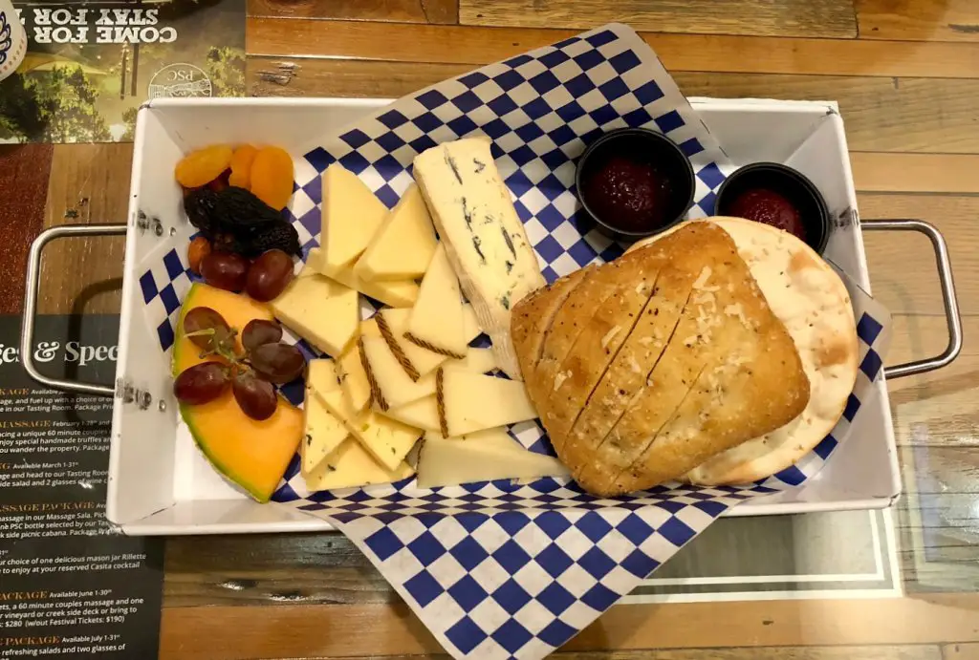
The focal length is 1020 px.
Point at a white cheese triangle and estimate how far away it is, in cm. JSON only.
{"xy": [479, 462], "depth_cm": 51.2}
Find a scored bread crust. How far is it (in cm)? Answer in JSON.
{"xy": [667, 364], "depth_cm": 46.4}
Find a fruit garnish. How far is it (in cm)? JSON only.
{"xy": [237, 364], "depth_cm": 50.6}
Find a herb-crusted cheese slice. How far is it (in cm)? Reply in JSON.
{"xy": [481, 236], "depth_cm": 52.4}
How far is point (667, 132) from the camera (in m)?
0.55
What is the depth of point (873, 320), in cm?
49.9
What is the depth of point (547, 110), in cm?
53.4
